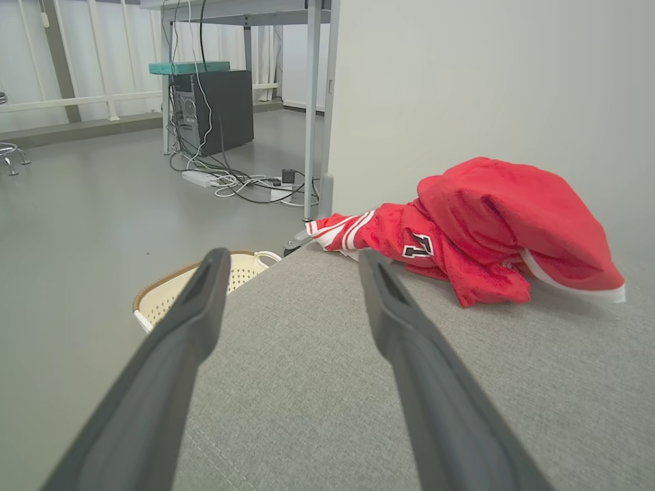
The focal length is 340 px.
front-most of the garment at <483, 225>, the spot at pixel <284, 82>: The garment at <483, 225>.
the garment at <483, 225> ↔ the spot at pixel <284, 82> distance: 342.4 cm.
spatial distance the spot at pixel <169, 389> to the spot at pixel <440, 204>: 30.2 cm.
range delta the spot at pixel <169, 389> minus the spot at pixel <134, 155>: -194.2 cm.
